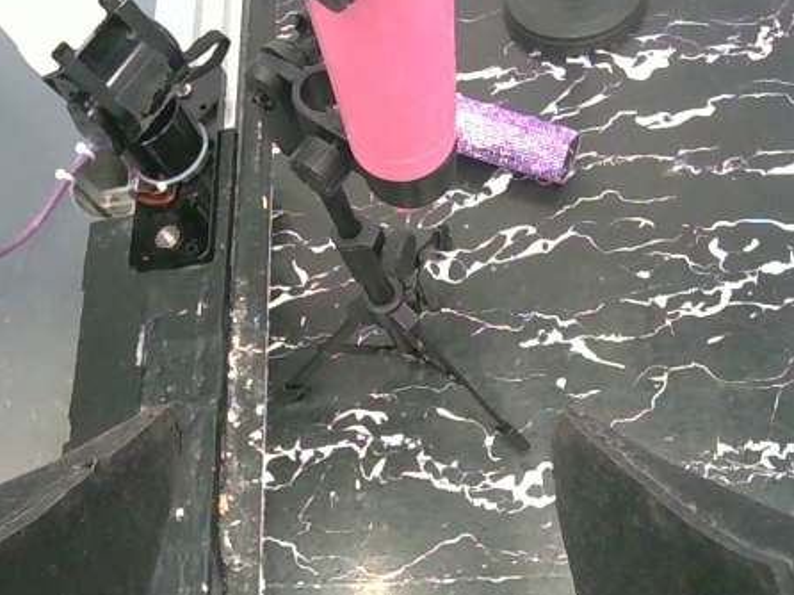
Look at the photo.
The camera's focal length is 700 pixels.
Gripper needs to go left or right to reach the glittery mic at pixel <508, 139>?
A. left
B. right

B

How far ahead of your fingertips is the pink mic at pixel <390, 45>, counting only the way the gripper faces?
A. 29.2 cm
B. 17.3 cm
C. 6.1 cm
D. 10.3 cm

C

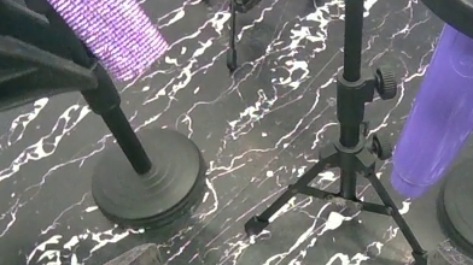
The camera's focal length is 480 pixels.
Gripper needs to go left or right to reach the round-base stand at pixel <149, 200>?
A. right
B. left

B

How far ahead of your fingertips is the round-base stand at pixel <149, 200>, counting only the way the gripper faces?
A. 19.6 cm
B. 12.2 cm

A

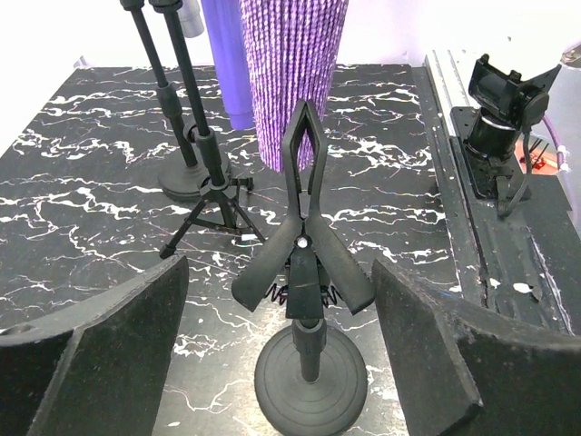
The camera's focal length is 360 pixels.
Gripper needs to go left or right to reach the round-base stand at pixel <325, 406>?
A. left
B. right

B

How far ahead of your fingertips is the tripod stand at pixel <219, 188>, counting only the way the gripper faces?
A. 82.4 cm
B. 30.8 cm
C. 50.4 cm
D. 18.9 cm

D

